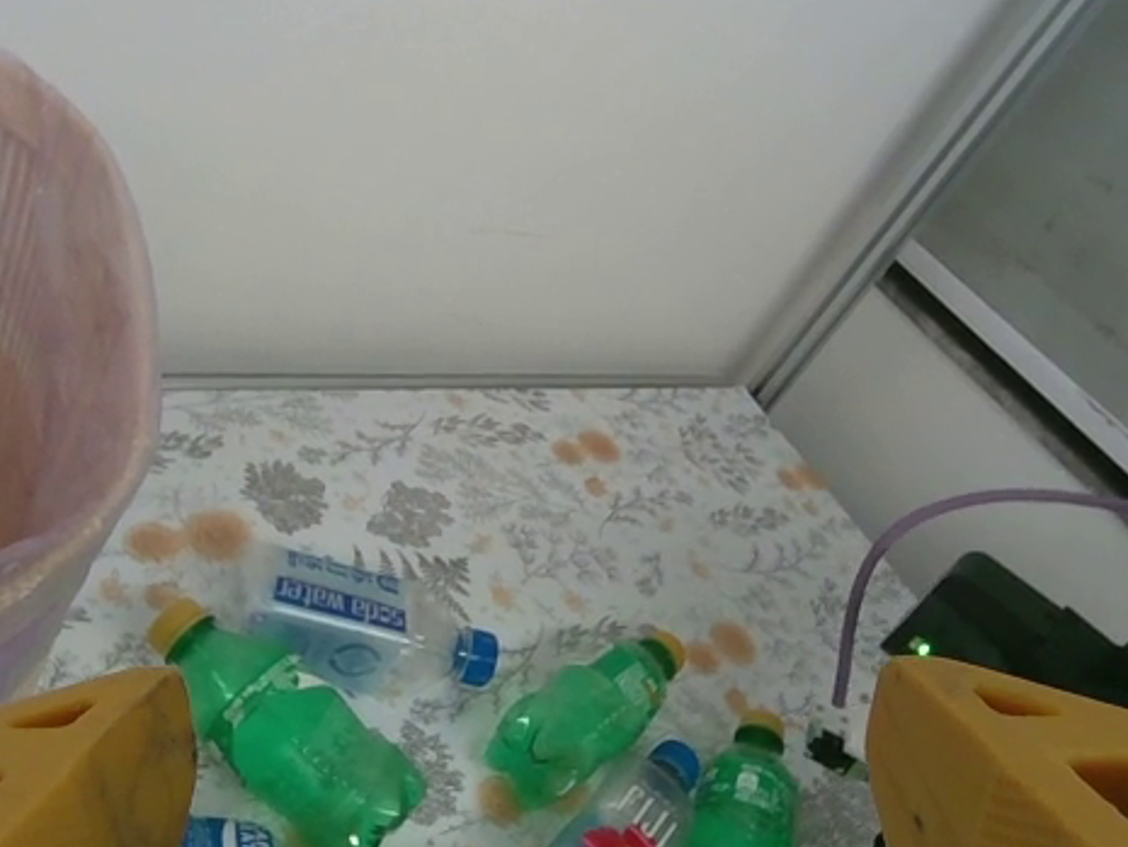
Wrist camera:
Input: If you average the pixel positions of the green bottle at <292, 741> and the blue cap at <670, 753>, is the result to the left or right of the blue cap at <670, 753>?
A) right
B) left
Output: B
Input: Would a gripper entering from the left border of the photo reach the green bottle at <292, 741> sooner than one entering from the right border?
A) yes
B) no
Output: A
